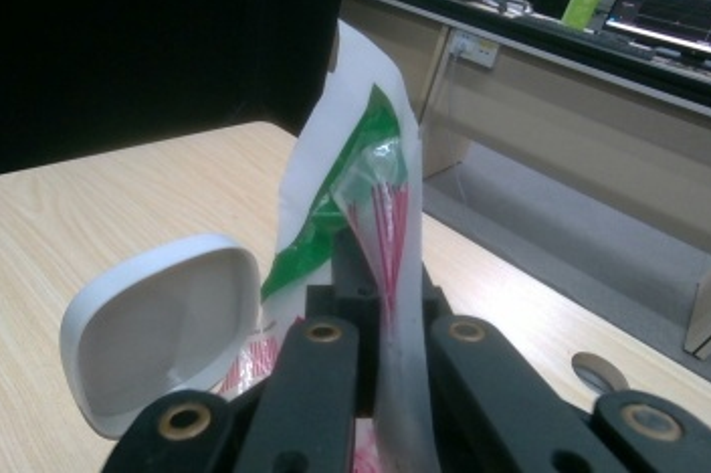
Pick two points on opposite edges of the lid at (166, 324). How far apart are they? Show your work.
True size: about 7.6 cm
Opposite edges: (67, 377), (258, 275)
Apparent size = sqrt((258 - 67)^2 + (377 - 275)^2) = 217 px
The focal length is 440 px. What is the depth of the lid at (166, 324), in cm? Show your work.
Depth = focal length * true size / apparent size = 440 * 7.6 / 217 = 15.4 cm
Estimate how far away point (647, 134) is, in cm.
134.2
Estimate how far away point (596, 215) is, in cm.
211.6
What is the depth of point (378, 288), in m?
0.084
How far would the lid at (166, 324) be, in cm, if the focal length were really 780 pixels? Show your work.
Depth = focal length * true size / apparent size = 780 * 7.6 / 217 = 27.3 cm
